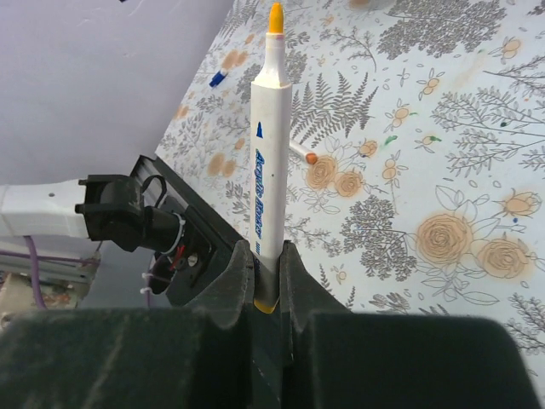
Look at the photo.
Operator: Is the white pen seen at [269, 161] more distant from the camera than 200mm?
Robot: No
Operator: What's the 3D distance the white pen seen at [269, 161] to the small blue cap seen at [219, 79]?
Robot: 553mm
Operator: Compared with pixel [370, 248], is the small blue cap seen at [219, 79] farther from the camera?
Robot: Yes
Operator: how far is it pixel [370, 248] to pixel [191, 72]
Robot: 611mm
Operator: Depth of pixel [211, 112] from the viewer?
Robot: 591mm
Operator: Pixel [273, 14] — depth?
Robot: 89mm
